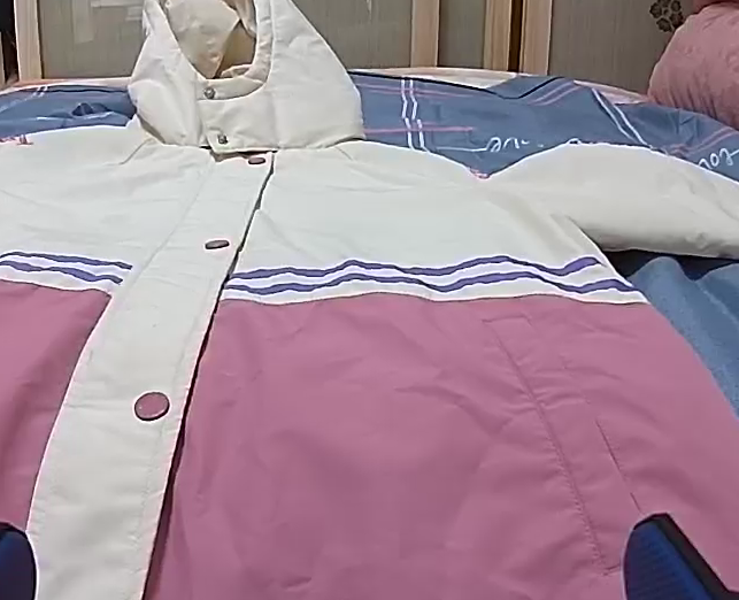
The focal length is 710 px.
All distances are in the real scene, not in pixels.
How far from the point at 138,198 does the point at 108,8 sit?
0.92 meters

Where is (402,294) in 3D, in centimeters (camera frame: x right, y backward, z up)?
(1.7, -35.9, 0.3)

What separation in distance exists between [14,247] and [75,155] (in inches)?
7.77

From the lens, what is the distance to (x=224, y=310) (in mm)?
343

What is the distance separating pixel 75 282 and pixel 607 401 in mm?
273

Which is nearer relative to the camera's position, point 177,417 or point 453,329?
point 177,417

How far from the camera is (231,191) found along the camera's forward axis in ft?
1.73

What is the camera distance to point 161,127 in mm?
624

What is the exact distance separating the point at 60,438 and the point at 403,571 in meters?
0.15

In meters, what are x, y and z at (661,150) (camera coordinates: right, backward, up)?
(0.360, -0.809, 0.186)

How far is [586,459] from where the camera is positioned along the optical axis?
0.26 meters

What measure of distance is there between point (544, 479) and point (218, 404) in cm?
13.3

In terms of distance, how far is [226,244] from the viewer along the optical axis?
0.43 metres

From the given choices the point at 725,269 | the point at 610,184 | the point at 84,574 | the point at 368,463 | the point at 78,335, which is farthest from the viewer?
the point at 610,184

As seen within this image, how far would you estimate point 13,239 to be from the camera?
0.42 meters

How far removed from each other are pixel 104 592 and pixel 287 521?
0.07 m

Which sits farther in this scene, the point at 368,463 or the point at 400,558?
the point at 368,463

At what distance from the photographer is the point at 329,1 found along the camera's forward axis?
1.26 meters

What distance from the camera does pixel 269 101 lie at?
2.080 feet

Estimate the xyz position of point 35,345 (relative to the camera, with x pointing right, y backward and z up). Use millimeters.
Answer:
(-153, -300, -20)

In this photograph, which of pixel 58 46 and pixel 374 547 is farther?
pixel 58 46

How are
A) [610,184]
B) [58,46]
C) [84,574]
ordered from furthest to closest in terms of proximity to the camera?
[58,46] → [610,184] → [84,574]

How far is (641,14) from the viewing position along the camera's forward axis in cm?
129.2
